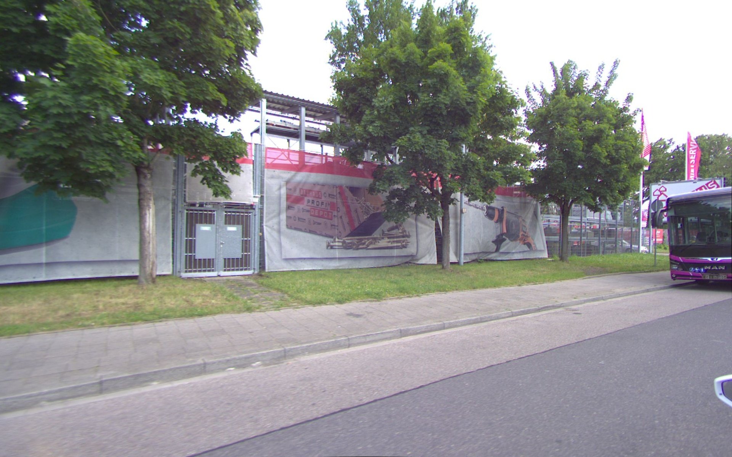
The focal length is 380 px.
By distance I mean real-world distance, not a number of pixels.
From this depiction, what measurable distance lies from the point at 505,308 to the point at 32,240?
10741 mm

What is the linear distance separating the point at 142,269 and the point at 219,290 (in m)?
1.88

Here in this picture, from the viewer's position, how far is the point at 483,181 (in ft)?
39.3

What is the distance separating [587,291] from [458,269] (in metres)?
4.52

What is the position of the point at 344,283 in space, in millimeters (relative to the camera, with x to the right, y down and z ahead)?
(-618, 1268, 9535)

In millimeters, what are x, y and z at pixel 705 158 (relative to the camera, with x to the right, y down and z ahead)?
(67494, -13940, 75373)

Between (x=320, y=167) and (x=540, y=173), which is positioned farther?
(x=540, y=173)

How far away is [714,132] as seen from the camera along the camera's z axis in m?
72.9

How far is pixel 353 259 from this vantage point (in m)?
13.8

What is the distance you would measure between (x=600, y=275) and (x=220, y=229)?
13.2 meters

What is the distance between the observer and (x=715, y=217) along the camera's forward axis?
55.3 feet

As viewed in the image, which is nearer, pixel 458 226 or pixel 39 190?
pixel 39 190

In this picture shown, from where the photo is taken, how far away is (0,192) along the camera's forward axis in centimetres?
863

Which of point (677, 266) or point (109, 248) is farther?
point (677, 266)

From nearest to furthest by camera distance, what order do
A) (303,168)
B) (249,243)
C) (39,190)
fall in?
(39,190) < (249,243) < (303,168)

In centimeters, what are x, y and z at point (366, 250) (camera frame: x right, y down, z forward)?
(-10, 70, 1414)

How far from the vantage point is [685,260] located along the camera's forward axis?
12.4 m

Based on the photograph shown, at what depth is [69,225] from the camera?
9.09 metres

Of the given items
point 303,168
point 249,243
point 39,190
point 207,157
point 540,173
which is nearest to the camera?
point 39,190

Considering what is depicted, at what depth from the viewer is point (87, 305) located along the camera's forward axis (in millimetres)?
6790

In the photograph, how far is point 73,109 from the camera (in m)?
5.69

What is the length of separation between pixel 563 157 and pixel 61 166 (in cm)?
1712

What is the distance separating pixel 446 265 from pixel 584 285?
15.1 ft
